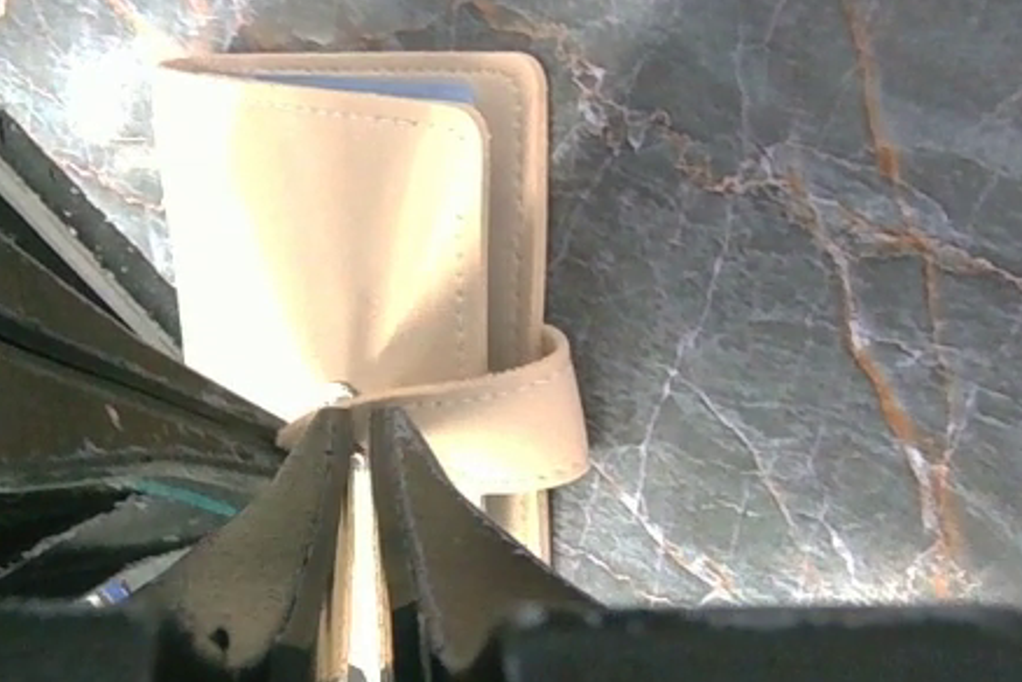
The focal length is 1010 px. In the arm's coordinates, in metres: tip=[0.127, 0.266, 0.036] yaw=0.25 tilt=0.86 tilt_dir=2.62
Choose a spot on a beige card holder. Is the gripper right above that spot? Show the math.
Beige card holder: at (351, 162)
Spot straight below the gripper: (476, 370)
Gap right in the image ≈ -0.012 m
Gap up in the image ≈ 0.036 m
Image right, in the arm's axes = (cos(yaw), sin(yaw)) = (cos(0.25), sin(0.25)) = (0.969, 0.247)
Image up, in the arm's axes = (-sin(yaw), cos(yaw)) = (-0.247, 0.969)
Move = gap right × image right + gap up × image up = -0.012 × (0.969, 0.247) + 0.036 × (-0.247, 0.969) = (-0.021, 0.032) m
Target = tip + move = (0.127, 0.266) + (-0.021, 0.032) = (0.106, 0.298) m
Length of the move = √((-0.021)² + 0.032²) = 0.038 m
Lined up (within 0.02 m)? 0.038 ≥ 0.02, so no
